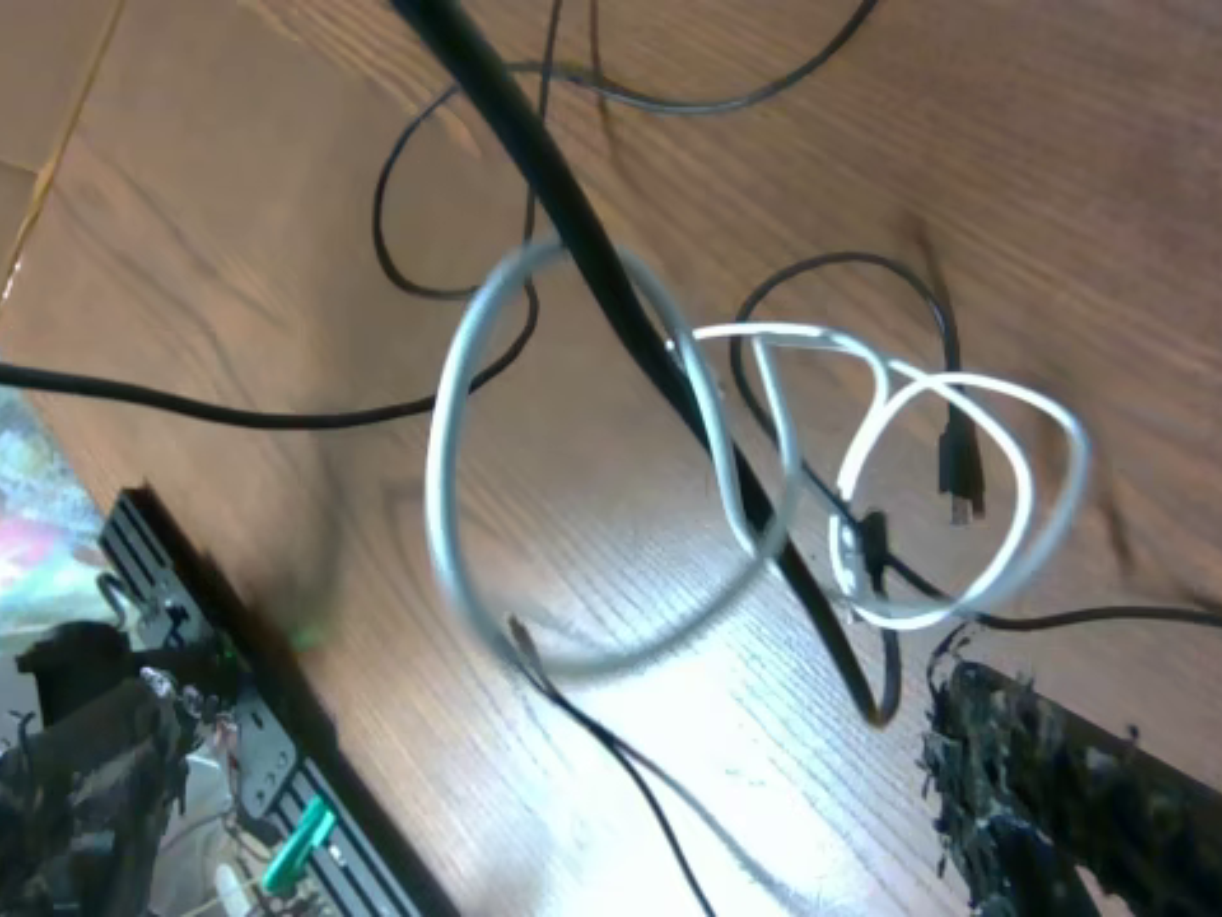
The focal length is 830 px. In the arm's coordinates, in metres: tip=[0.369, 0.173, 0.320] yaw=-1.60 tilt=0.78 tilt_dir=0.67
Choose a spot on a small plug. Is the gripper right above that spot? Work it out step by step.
Small plug: pixel (958, 441)
Spot straight below the gripper: (925, 621)
Error right in the image ~ 0.019 m
Error up in the image ~ 0.080 m
Image right, in the arm's axes = (cos(yaw), sin(yaw)) = (cos(-1.60), sin(-1.60)) = (-0.029, -1.000)
Image up, in the arm's axes = (-sin(yaw), cos(yaw)) = (1.000, -0.029)
Move = error right * image right + error up * image up = 0.019 * (-0.029, -1.000) + 0.080 * (1.000, -0.029) = (0.079, -0.021) m
Goal = tip + move = (0.369, 0.173) + (0.079, -0.021) = (0.448, 0.152) m
Length of the move = sqrt(0.079**2 + (-0.021)**2) = 0.082 m
Lined up (within 0.02 m)? 0.082 >= 0.02, so no
